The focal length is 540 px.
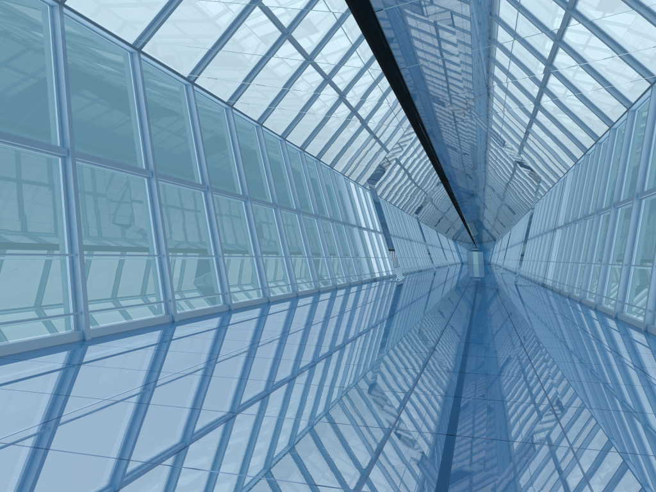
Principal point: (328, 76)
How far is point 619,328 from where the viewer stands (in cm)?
845

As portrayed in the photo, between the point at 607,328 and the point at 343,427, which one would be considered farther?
the point at 607,328

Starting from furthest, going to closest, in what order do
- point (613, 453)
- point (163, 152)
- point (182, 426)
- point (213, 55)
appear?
point (163, 152) → point (213, 55) → point (182, 426) → point (613, 453)

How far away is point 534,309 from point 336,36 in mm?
8346

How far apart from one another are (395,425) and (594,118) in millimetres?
11741

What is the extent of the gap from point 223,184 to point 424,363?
30968mm

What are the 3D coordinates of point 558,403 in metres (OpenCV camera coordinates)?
(1.69, 2.39, 3.96)

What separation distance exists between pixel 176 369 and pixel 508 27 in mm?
5396

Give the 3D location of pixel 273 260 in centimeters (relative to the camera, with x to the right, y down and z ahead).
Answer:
(-302, 1012, 2992)

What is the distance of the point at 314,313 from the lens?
9701 millimetres

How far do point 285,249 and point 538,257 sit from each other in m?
12.7

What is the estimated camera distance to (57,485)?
241 cm

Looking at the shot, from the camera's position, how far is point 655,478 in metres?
2.64

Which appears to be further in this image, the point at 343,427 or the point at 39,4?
the point at 39,4

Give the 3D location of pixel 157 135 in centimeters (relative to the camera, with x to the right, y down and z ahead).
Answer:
(-1307, 448, 4151)

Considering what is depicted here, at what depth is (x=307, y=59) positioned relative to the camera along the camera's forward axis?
8107mm

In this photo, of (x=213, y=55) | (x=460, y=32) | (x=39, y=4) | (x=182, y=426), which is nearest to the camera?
(x=182, y=426)

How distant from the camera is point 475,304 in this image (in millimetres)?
12325

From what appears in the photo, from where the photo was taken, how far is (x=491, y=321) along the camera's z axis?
911 centimetres

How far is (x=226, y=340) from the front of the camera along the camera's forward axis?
256 inches

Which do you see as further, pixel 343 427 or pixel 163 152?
pixel 163 152

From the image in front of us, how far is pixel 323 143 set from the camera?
16375 millimetres

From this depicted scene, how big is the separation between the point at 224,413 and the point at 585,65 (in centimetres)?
791
